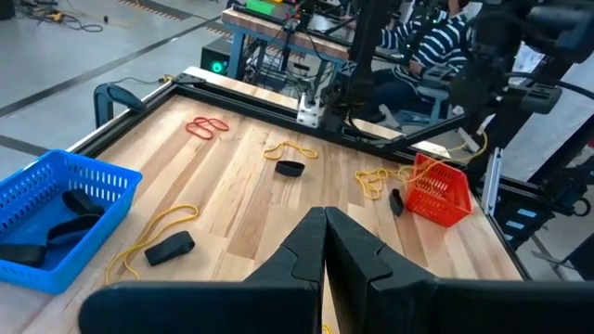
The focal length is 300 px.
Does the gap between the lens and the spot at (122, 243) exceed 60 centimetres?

no

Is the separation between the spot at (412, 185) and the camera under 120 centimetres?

yes

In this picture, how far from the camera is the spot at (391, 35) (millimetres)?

1655

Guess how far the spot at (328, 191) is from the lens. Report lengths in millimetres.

550

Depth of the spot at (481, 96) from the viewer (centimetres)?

39.5

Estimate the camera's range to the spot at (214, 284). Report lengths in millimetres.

35

